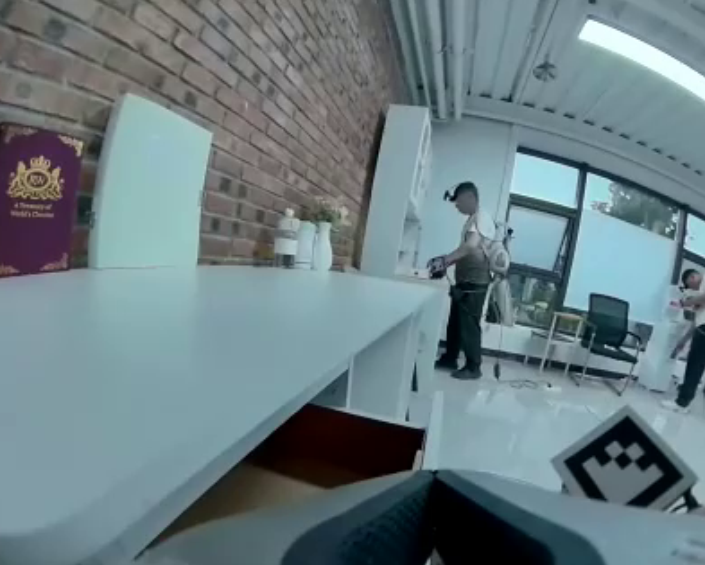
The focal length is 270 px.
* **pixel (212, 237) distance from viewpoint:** 78.7 cm.
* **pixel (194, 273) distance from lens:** 57.9 cm.
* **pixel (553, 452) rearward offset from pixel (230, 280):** 43.4 cm.
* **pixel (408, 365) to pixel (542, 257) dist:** 262.8 cm.
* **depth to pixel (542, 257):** 271.8 cm.
